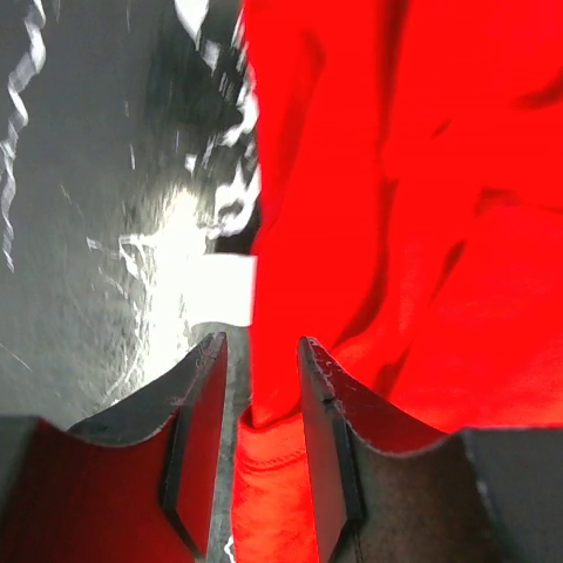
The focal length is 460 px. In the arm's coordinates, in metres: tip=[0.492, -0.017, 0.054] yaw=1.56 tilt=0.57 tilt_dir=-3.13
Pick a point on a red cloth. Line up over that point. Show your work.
Red cloth: at (449, 237)
Going straight down, the gripper lands at: (263, 319)
Gap right in the picture ≈ 0.068 m
Gap up in the picture ≈ 0.032 m
Picture right, in the arm's axes = (cos(yaw), sin(yaw)) = (cos(1.56), sin(1.56)) = (0.011, 1.000)
Picture up, in the arm's axes = (-sin(yaw), cos(yaw)) = (-1.000, 0.011)
Move = gap right × picture right + gap up × picture up = 0.068 × (0.011, 1.000) + 0.032 × (-1.000, 0.011) = (-0.031, 0.068) m
Target = tip + move = (0.492, -0.017) + (-0.031, 0.068) = (0.461, 0.051) m
Length of the move = √((-0.031)² + 0.068²) = 0.075 m
Lined up before the move (within 0.02 m)? 0.075 ≥ 0.02, so no
